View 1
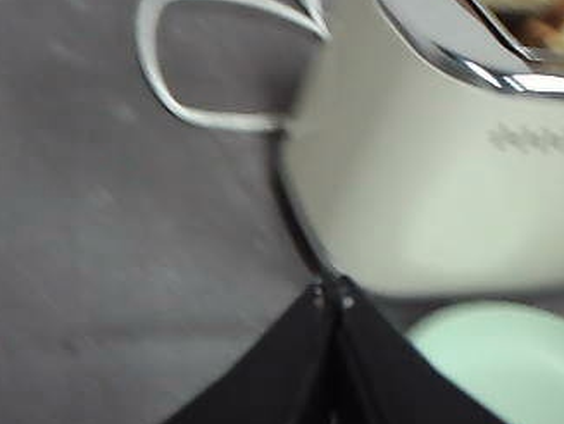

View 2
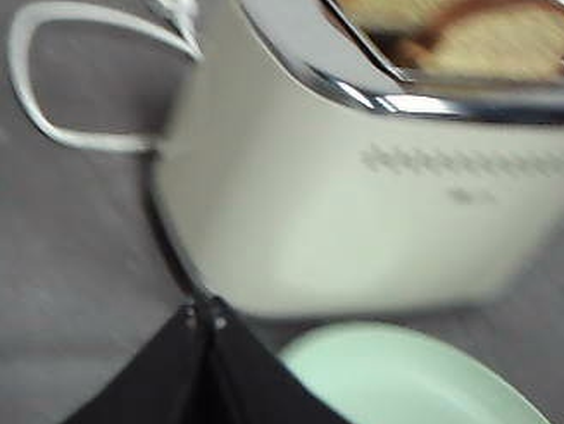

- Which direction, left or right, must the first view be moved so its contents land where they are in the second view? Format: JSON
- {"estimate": "left"}
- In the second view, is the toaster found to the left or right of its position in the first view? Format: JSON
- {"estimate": "left"}
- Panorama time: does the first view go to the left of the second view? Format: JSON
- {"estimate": "yes"}
